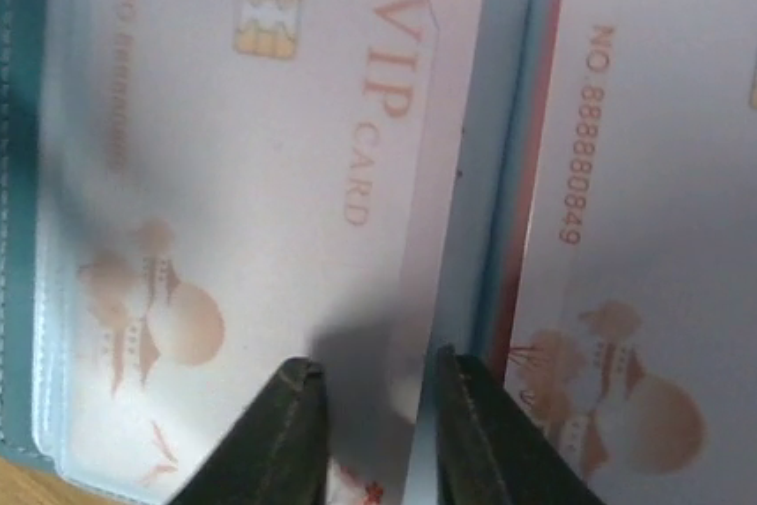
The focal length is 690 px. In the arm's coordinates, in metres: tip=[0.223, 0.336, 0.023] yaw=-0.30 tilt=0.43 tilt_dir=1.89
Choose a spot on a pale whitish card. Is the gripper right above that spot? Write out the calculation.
Pale whitish card: pixel (279, 80)
Where the gripper would land: (382, 395)
Error right in the image ≈ -0.012 m
Error up in the image ≈ 0.043 m
Image right, in the arm's axes = (cos(yaw), sin(yaw)) = (cos(-0.30), sin(-0.30)) = (0.955, -0.296)
Image up, in the arm's axes = (-sin(yaw), cos(yaw)) = (0.296, 0.955)
Move = error right · image right + error up · image up = -0.012 · (0.955, -0.296) + 0.043 · (0.296, 0.955) = (0.001, 0.045) m
Target = tip + move = (0.223, 0.336) + (0.001, 0.045) = (0.224, 0.381) m
Distance to move = √(0.001² + 0.045²) = 0.045 m
Lined up (within 0.02 m)? 0.045 ≥ 0.02, so no
